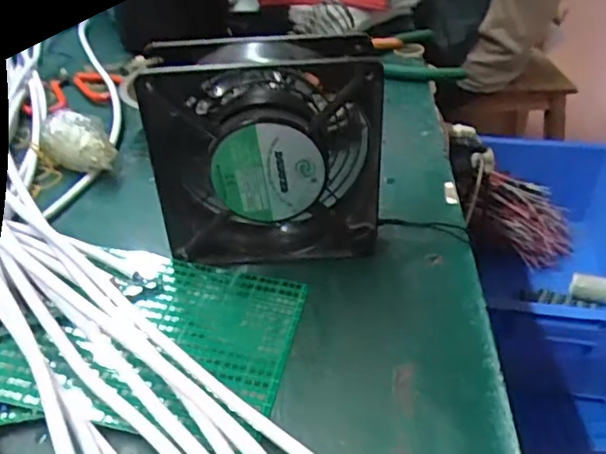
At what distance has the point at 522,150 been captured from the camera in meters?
1.159

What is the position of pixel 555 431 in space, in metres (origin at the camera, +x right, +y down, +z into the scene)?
(0.351, 0.285, 0.826)

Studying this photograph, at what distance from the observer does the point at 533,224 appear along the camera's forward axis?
3.709ft

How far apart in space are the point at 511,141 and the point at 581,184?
6.31 inches

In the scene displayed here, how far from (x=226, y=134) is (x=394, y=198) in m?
0.149

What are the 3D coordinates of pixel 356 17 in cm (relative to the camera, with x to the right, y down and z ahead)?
(6.1, -24.0, 68.1)

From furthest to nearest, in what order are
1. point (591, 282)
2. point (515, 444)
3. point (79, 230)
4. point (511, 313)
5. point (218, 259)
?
1. point (591, 282)
2. point (511, 313)
3. point (79, 230)
4. point (218, 259)
5. point (515, 444)

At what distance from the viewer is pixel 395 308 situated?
1.021ft

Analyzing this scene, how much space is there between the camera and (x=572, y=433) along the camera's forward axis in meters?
0.829

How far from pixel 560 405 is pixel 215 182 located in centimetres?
75.1

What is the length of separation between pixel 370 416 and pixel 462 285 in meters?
0.102

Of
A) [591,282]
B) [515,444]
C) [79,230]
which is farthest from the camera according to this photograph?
[591,282]

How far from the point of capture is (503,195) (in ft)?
3.653

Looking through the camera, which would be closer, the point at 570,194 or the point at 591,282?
the point at 591,282

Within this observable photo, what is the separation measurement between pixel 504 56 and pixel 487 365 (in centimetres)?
116.3

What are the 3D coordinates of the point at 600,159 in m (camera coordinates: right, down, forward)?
(0.586, -0.133, 1.170)

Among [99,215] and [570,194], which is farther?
[570,194]

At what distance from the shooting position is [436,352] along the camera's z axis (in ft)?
0.939

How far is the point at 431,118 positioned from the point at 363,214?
200 millimetres

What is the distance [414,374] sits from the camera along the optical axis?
0.902ft

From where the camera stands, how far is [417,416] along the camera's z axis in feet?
0.844

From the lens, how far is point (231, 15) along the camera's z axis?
26.61 inches

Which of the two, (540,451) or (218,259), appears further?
(540,451)
